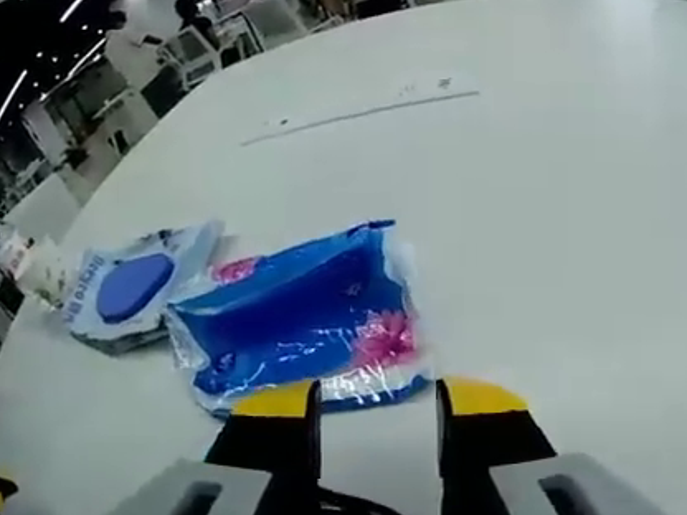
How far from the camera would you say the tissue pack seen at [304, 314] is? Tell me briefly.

Along the camera's viewing axis, the tissue pack seen at [304, 314] is 7.1 inches out.

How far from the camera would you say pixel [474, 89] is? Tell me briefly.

Along the camera's viewing axis, pixel [474, 89] is 12.3 inches out.

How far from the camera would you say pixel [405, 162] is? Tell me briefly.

Along the camera's viewing axis, pixel [405, 162] is 10.5 inches out.

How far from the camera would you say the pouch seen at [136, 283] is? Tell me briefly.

Along the camera's viewing axis, the pouch seen at [136, 283] is 10.8 inches out.

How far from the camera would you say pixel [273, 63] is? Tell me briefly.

Along the camera's viewing axis, pixel [273, 63] is 27.9 inches out.

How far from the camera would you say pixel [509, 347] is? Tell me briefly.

Along the camera's viewing axis, pixel [509, 347] is 5.7 inches out.

